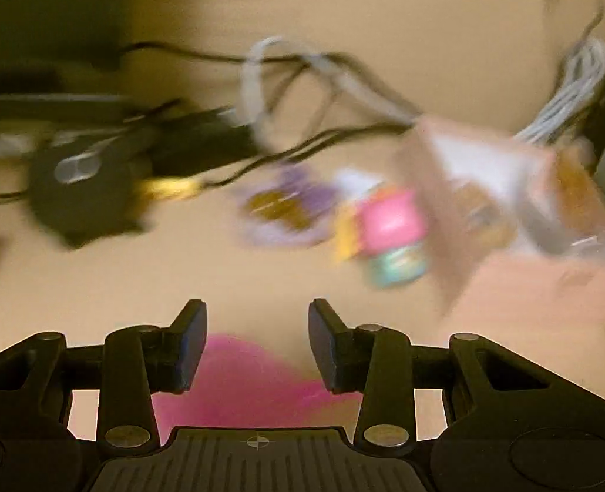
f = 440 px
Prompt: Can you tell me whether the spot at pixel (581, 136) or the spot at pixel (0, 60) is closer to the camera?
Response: the spot at pixel (0, 60)

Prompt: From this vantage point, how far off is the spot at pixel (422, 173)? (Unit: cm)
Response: 38.4 cm

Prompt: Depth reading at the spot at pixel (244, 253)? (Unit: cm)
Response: 30.7 cm

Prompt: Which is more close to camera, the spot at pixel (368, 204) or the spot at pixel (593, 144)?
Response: the spot at pixel (368, 204)

